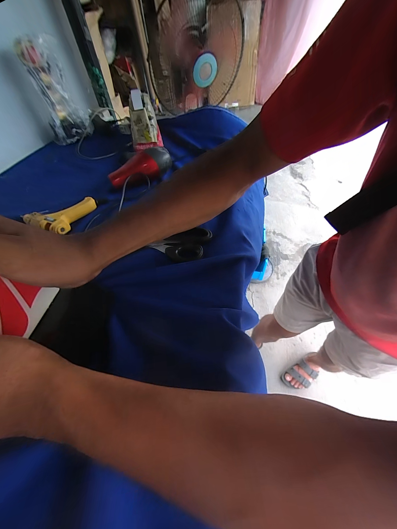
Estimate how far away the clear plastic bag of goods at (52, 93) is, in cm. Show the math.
Opposite edges: (26, 35), (76, 142)
Physical size ≈ 35.8 cm
Size in the image = sqrt((76 - 26)^2 + (142 - 35)^2) = 118 px
Focal length ≈ 200 px
Depth = focal length * physical size / size in the image = 200 * 35.8 / 118 = 60.7 cm
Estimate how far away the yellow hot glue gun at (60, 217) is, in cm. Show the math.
Opposite edges: (24, 222), (96, 202)
Physical size ≈ 15.1 cm
Size in the image = sqrt((96 - 24)^2 + (222 - 202)^2) = 75 px
Depth = focal length * physical size / size in the image = 200 * 15.1 / 75 = 40.3 cm
